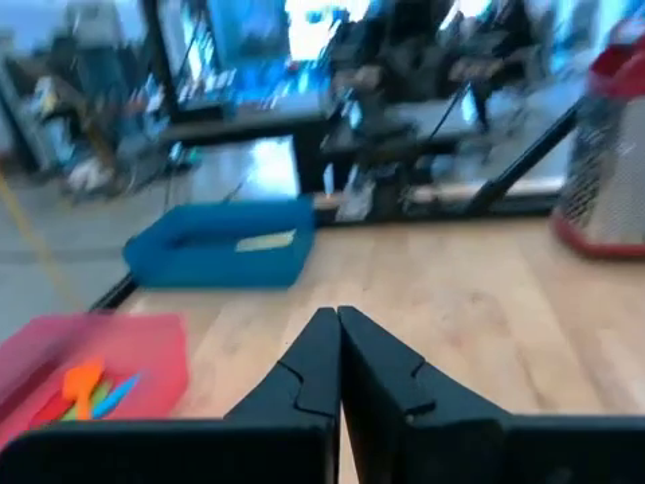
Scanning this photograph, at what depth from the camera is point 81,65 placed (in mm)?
4277

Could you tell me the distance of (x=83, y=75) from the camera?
169.87 inches

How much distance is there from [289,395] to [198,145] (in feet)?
3.617

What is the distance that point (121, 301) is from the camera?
596 mm

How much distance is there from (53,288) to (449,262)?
2772mm

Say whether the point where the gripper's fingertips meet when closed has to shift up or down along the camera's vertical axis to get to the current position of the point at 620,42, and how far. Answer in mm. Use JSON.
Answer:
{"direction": "up", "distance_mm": 241}

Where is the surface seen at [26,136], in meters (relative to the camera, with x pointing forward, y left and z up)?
(4.561, 3.279, 1.169)

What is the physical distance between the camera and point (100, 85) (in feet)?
14.615

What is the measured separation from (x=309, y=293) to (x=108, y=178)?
14.711ft

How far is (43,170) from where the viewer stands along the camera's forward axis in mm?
4815

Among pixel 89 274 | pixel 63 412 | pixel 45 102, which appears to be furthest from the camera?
pixel 45 102

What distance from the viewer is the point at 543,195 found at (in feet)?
2.339

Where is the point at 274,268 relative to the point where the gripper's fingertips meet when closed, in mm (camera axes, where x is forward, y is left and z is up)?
(457, 65, -14)

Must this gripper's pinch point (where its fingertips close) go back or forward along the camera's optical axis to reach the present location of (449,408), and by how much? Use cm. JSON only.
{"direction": "back", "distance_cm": 4.9}

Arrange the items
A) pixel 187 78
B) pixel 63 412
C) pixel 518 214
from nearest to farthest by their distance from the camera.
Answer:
pixel 63 412
pixel 518 214
pixel 187 78

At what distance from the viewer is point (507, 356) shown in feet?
1.359

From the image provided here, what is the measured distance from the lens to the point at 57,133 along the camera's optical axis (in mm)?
4250

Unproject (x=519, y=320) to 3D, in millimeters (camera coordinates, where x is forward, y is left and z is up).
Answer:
(463, -202, -81)

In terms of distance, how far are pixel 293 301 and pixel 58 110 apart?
15.495 feet

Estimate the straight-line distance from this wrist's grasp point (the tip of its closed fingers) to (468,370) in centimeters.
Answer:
33.6

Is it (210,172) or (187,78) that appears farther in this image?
(210,172)

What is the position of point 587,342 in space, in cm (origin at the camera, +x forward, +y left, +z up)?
(42.2, -24.7, -9.4)

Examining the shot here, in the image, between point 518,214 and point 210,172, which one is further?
point 210,172

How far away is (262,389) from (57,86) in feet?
16.959

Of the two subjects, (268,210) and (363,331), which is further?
(268,210)

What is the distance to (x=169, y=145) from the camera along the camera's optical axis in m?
1.099

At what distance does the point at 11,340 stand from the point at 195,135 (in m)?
0.752
